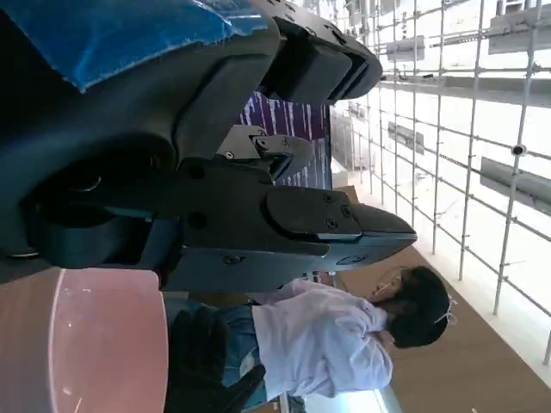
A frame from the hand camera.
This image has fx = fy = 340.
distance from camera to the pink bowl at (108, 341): 13.8 inches
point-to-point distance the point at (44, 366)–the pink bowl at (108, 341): 7.1 inches
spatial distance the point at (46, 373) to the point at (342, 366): 35.5 inches
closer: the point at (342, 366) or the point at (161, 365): the point at (161, 365)
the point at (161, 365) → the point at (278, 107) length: 41.1 inches
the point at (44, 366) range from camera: 7.3 inches
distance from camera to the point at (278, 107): 49.1 inches
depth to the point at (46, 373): 7.3 inches
